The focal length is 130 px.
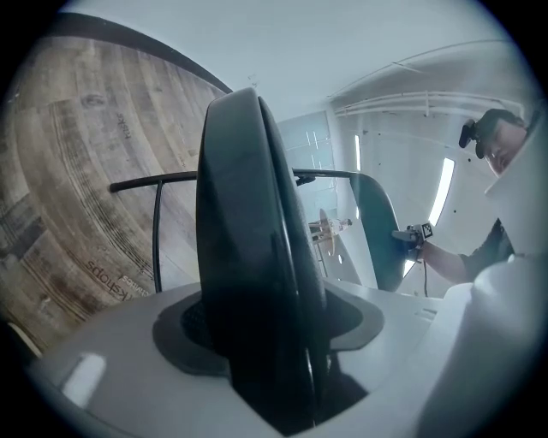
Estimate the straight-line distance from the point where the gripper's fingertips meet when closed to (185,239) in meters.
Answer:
0.477

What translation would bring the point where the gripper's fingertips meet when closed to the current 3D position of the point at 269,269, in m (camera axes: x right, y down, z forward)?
(-0.010, -0.023, -0.041)

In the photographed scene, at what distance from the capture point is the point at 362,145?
3.923 m

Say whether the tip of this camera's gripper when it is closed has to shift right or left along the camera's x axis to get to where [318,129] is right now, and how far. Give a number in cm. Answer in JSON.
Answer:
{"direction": "right", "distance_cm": 167.4}

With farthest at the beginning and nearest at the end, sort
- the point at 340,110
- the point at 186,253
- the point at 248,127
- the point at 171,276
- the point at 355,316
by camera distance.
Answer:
the point at 340,110
the point at 186,253
the point at 171,276
the point at 248,127
the point at 355,316

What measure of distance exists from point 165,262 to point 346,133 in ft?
18.983

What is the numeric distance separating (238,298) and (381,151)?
5.147 m

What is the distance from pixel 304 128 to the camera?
4062 mm

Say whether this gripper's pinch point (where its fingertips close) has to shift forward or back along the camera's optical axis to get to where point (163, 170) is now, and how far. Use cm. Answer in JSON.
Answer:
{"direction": "forward", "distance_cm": 26.8}

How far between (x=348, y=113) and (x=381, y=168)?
2.123 m

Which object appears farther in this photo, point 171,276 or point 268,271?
point 171,276

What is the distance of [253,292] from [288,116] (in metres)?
5.112

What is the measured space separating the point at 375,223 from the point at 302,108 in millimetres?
4633

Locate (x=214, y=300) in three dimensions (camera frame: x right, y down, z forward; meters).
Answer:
(-0.036, 0.054, 0.068)

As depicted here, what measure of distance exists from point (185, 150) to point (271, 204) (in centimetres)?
65.6

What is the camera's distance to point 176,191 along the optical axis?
436 mm

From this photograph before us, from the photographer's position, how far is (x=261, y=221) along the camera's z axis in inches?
2.94

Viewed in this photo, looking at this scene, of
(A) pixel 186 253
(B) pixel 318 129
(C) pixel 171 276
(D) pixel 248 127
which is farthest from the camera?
(B) pixel 318 129

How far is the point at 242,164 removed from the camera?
0.083 meters

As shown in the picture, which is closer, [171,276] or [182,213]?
[171,276]

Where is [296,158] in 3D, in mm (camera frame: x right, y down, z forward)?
(923, -2181, 4662)

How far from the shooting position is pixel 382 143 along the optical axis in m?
2.993

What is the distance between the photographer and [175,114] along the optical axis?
0.435 meters

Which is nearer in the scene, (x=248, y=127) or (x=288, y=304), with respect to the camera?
(x=288, y=304)

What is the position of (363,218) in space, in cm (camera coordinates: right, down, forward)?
(31.0, 1.0, 38.8)

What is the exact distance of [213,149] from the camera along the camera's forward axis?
85 millimetres

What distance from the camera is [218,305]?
0.223 feet
